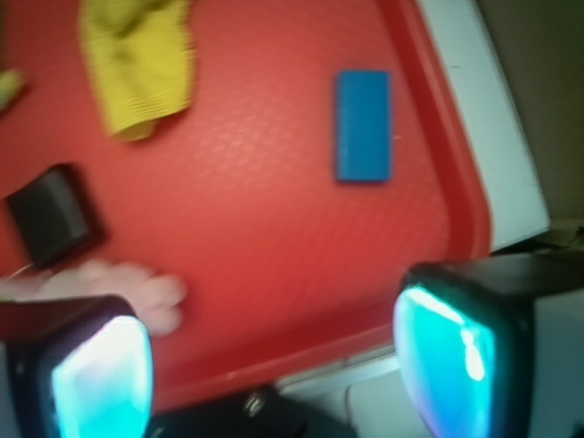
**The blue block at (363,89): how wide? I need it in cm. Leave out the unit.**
3.0

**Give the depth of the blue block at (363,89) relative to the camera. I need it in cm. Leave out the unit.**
19.0

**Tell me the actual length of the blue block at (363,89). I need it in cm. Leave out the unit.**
6.3

